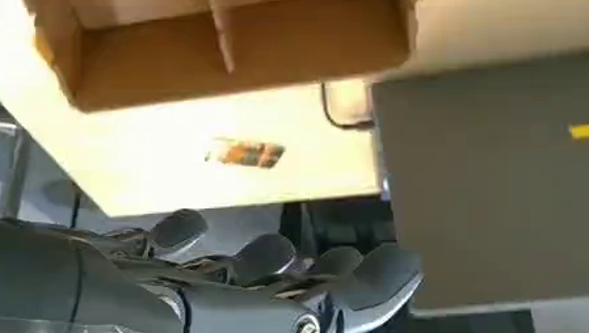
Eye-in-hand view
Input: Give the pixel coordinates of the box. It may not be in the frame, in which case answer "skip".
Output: (242, 7)
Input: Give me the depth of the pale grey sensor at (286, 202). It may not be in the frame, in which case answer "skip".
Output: skip
